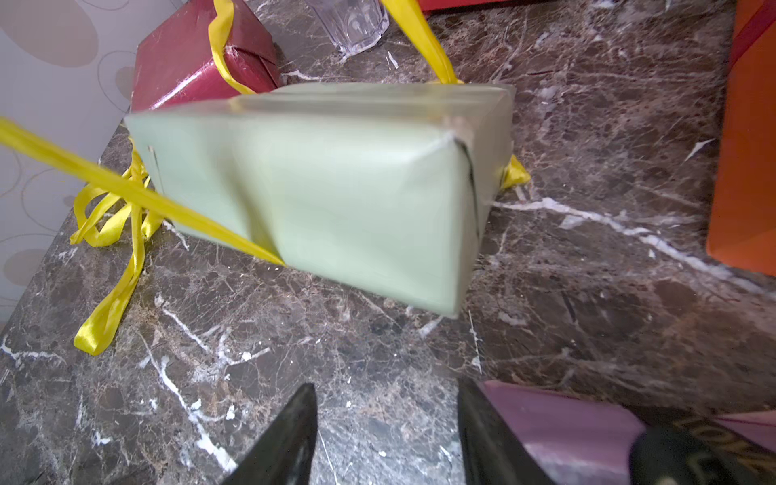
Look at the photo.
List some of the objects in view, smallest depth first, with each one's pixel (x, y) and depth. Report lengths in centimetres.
1. yellow ribbon: [219, 29]; 23.3 cm
2. red gift box: [175, 64]; 25.9 cm
3. clear plastic cup: [353, 27]; 26.3 cm

